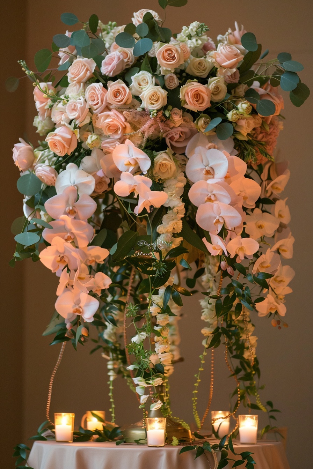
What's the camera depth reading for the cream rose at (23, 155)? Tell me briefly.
Approximately 5.4 ft.

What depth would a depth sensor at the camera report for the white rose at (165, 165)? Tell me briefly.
About 5.1 ft.

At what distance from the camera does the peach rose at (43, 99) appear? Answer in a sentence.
The depth is 5.6 ft.

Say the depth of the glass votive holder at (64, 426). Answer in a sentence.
That's 5.4 ft.

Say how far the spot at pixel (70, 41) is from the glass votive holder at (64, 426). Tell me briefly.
About 2.7 ft apart.

